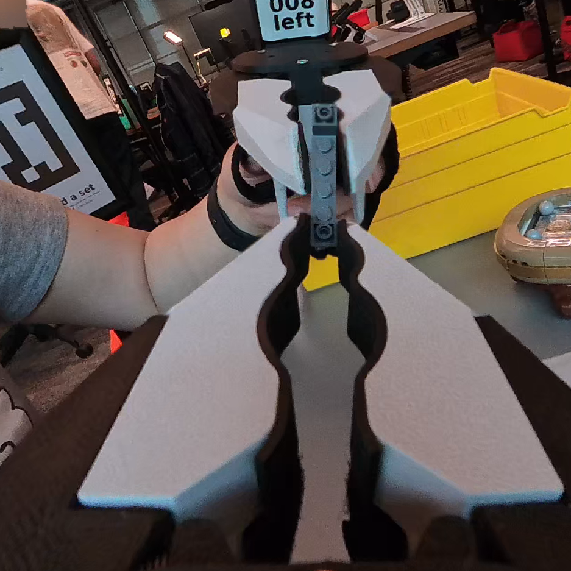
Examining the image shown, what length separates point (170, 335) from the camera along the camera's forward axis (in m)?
0.094

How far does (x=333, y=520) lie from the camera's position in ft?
0.863

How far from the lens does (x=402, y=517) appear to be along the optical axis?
2.97 inches

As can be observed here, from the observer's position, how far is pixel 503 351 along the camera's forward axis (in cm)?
8.4

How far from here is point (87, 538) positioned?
64 millimetres

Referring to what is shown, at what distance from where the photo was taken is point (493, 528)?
6.0 centimetres
